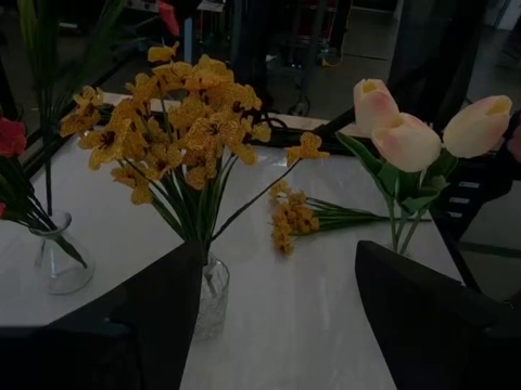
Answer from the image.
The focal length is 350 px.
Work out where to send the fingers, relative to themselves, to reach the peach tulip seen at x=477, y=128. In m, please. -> 0.133 m right, 0.021 m up and 0.127 m forward
